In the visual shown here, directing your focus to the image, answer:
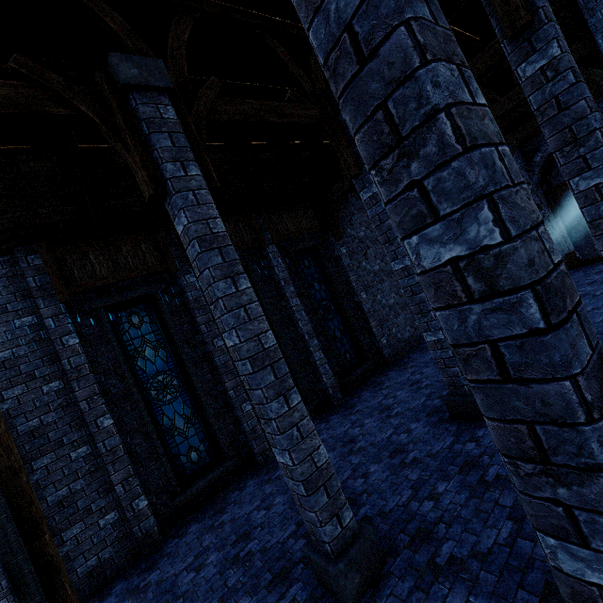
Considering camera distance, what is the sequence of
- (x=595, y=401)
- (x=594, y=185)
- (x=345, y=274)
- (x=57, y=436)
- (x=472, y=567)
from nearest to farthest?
(x=595, y=401) → (x=472, y=567) → (x=594, y=185) → (x=57, y=436) → (x=345, y=274)

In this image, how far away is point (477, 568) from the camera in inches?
133

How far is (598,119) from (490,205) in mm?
4090

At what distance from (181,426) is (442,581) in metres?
6.46

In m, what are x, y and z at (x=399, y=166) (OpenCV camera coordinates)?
(0.47, -0.65, 1.45)

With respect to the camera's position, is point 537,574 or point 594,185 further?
point 594,185

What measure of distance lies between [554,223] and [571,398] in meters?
20.2

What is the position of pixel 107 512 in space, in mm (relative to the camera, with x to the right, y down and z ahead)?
(-4054, 4409, 6312)

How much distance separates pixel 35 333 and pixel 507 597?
28.7 ft

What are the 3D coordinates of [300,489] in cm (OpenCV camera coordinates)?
(-2, 231, 371)

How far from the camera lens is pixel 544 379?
1.28m

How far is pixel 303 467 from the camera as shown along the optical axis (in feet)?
12.1

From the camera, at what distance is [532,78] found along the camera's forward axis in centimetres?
389

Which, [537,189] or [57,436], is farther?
[537,189]

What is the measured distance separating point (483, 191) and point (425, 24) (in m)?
0.78

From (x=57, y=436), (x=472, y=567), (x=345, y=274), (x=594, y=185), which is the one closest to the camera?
(x=472, y=567)

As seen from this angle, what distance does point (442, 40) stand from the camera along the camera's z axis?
4.45 feet

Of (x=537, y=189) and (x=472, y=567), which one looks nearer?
(x=472, y=567)

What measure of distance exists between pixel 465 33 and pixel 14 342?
14180mm

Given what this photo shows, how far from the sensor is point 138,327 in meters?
7.88

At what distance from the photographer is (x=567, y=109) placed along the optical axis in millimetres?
3740

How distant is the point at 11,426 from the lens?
19.3 feet

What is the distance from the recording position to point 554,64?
3.71 m
